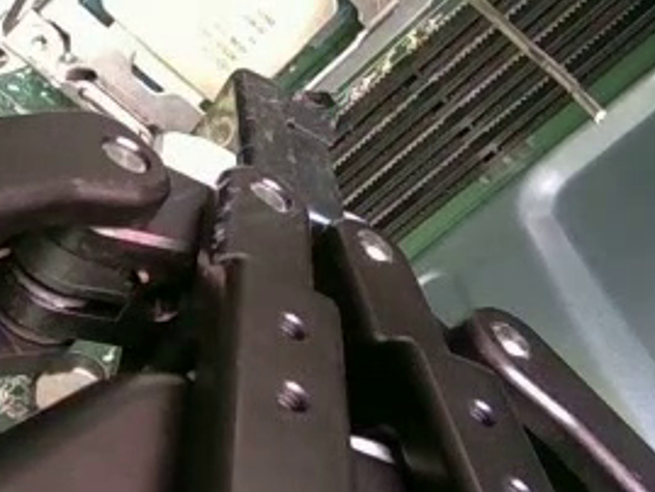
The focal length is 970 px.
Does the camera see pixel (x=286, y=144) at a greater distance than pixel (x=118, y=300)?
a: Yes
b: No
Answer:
a
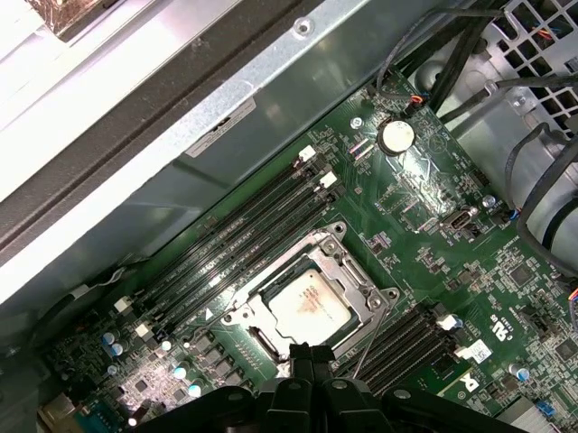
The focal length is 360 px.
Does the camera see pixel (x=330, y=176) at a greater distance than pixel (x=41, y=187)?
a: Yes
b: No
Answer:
a
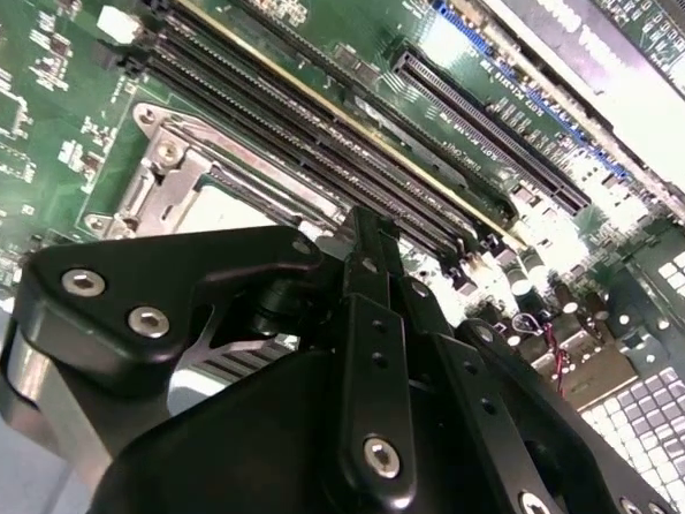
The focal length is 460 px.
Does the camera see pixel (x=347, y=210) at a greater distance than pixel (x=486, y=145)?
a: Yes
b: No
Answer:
a
